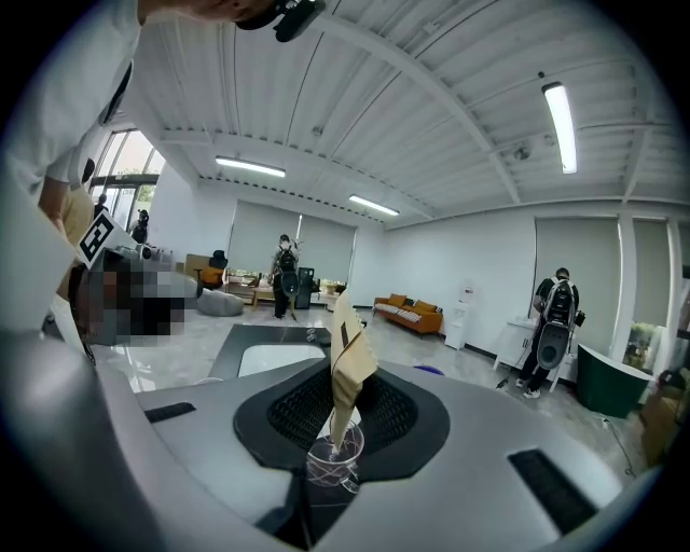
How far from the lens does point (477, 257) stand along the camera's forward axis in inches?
105.14

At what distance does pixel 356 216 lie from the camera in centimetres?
470.1

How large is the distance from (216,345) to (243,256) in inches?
107.96

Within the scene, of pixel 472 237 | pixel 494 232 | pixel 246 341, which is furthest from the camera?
pixel 472 237

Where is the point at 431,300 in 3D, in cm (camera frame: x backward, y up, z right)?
(-351.6, -53.6, 197.9)

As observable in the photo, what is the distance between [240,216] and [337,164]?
9.196 feet

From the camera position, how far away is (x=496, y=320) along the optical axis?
7.221ft

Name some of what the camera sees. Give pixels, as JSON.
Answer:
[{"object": "toothbrush", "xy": [347, 361]}, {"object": "cup", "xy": [335, 463]}]

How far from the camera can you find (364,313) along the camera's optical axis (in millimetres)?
4662

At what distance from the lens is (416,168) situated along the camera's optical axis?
7.184 feet

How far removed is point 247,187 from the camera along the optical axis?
11.140ft

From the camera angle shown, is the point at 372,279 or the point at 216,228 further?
the point at 372,279

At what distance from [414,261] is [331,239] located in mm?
2379

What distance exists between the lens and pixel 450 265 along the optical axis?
10.497 feet

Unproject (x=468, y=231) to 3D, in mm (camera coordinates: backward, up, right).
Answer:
(-2854, 957, 2528)

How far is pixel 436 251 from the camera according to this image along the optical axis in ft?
11.63

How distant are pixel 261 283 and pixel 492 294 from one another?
5.09m

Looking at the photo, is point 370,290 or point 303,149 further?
point 370,290
